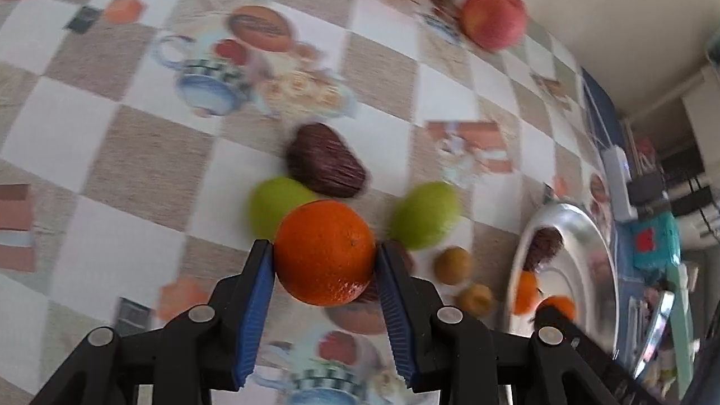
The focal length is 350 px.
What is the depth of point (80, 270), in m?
0.139
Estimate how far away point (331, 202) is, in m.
0.121
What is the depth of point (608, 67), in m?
0.471
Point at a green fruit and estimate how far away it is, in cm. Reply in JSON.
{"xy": [428, 213], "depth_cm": 19.7}
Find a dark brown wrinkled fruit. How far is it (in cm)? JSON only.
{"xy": [322, 162], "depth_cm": 18.6}
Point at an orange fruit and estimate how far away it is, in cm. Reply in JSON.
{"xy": [326, 250], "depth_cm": 10.8}
